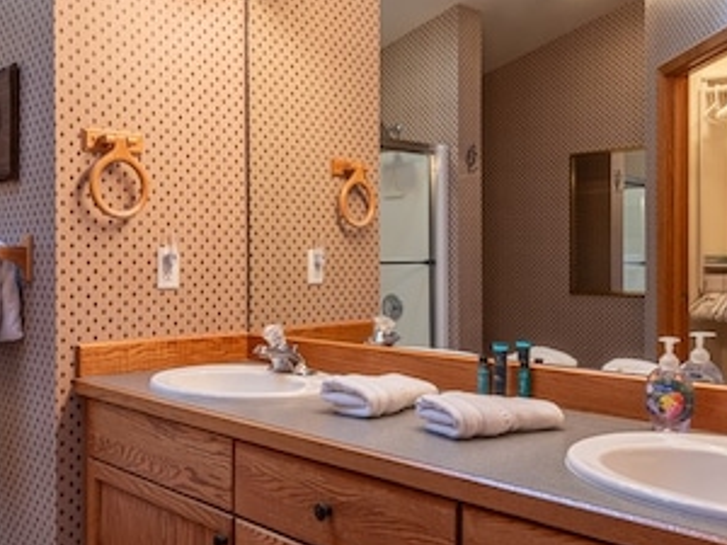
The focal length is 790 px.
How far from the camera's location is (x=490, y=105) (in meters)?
1.84

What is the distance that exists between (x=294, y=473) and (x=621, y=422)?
607 mm

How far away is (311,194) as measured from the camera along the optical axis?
89.3 inches

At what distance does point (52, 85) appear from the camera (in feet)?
6.26

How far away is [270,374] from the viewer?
2.08 metres

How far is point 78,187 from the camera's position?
6.34ft

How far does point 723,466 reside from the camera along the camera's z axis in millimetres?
1213

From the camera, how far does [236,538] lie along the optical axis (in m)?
1.49

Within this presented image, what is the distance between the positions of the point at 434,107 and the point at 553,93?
35cm

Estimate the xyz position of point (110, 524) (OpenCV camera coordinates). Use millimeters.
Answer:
(-610, 605, 1859)

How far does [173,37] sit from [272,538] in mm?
1394

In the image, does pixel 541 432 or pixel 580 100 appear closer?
pixel 541 432

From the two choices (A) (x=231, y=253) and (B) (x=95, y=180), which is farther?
(A) (x=231, y=253)

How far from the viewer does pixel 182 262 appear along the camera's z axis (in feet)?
7.13

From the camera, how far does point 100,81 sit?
1980mm

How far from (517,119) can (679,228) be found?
43 centimetres

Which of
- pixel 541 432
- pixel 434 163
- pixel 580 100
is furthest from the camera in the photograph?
pixel 434 163

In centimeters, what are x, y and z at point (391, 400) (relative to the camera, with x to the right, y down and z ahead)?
(5, 24, 151)

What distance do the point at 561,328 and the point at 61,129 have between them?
4.15 feet

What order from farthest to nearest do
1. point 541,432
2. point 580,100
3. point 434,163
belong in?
point 434,163
point 580,100
point 541,432

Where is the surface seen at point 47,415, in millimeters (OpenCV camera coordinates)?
(-796, 359, 1934)

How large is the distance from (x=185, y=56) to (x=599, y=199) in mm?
1199
